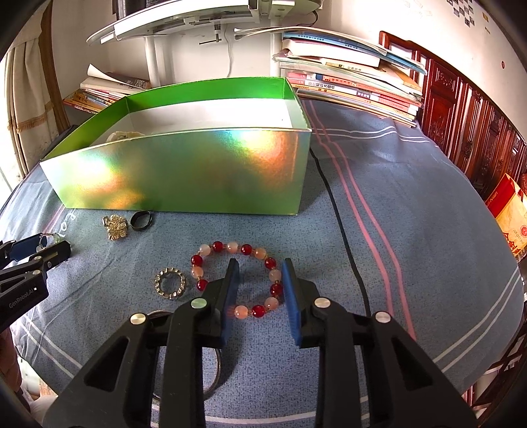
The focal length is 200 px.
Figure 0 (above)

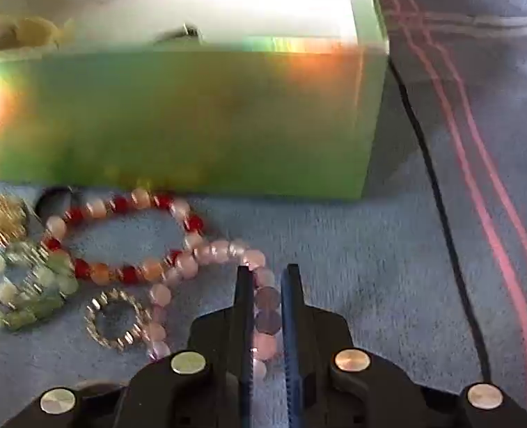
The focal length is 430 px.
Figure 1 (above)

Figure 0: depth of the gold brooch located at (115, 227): 13.9 cm.
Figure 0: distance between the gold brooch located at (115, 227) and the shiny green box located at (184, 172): 8.2 cm.
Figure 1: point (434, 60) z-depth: 23.6 cm.
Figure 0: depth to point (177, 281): 12.4 cm.
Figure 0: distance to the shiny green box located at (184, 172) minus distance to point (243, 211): -2.8 cm.
